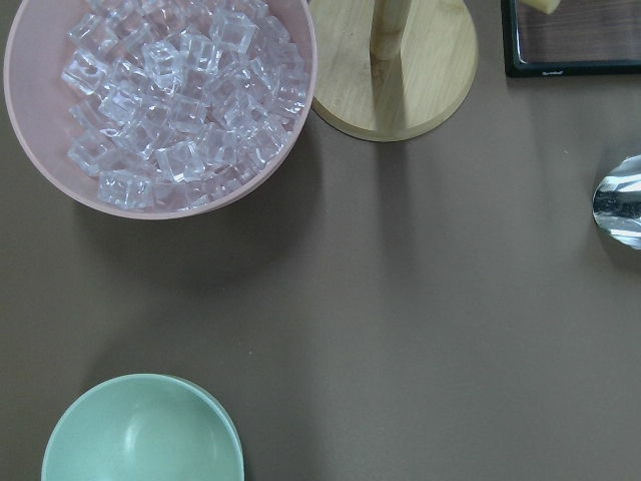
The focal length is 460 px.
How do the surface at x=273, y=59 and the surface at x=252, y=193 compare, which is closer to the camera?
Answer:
Closer: the surface at x=273, y=59
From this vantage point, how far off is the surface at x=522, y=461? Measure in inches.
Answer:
That's 13.9 in.
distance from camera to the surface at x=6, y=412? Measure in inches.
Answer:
The depth is 14.5 in.
